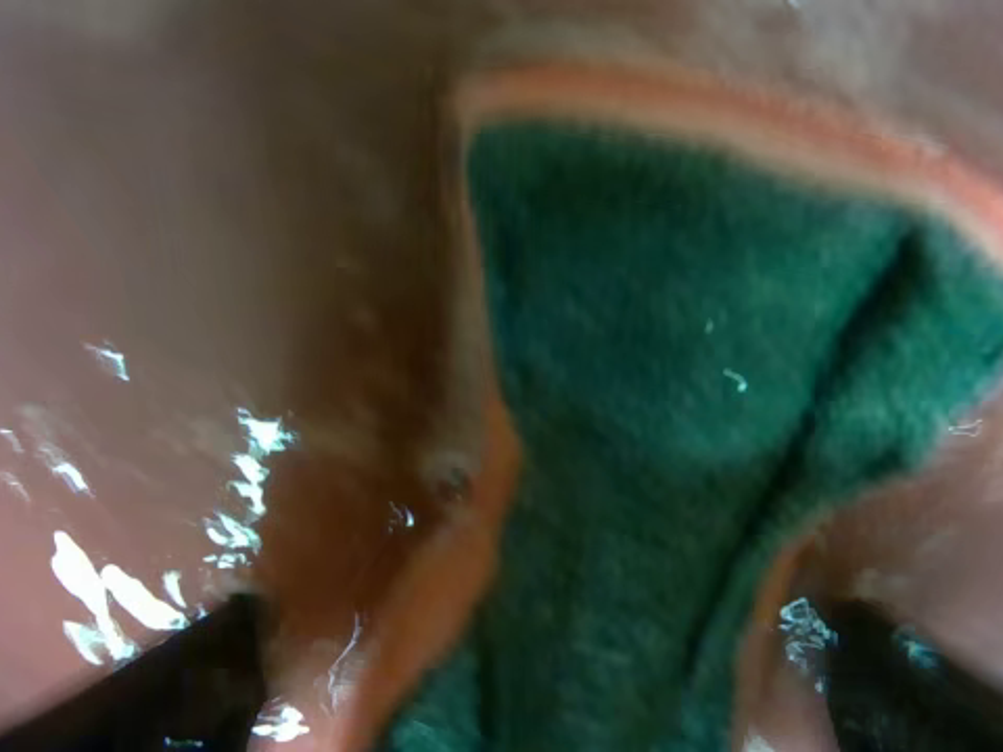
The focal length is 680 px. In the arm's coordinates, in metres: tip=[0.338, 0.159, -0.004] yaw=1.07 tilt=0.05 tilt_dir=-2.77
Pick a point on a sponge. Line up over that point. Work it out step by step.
Sponge: pixel (767, 280)
Going straight down, the gripper lands at: (543, 618)
Error right in the picture ≈ 0.022 m
Error up in the picture ≈ 0.052 m
Picture right, in the arm's axes = (cos(yaw), sin(yaw)) = (cos(1.07), sin(1.07)) = (0.480, 0.877)
Picture up, in the arm's axes = (-sin(yaw), cos(yaw)) = (-0.877, 0.480)
Move = error right × picture right + error up × picture up = 0.022 × (0.480, 0.877) + 0.052 × (-0.877, 0.480) = (-0.035, 0.044) m
Target = tip + move = (0.338, 0.159) + (-0.035, 0.044) = (0.303, 0.203) m
Length of the move = √((-0.035)² + 0.044²) = 0.056 m
Lined up before the move (within 0.02 m)? 0.056 ≥ 0.02, so no
